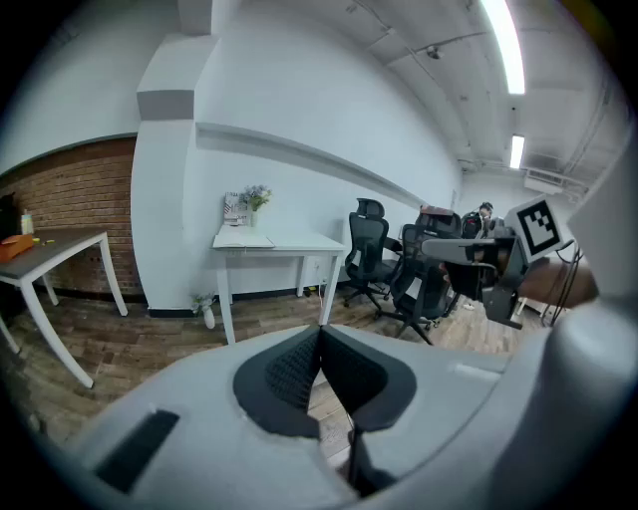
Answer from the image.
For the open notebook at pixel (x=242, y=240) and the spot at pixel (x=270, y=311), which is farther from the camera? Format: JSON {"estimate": "spot at pixel (x=270, y=311)"}
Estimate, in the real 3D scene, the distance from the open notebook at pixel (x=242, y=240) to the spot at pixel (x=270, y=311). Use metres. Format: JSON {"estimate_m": 0.864}
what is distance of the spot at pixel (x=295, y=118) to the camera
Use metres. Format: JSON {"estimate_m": 0.930}
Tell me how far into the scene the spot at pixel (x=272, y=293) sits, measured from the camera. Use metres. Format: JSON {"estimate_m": 1.526}
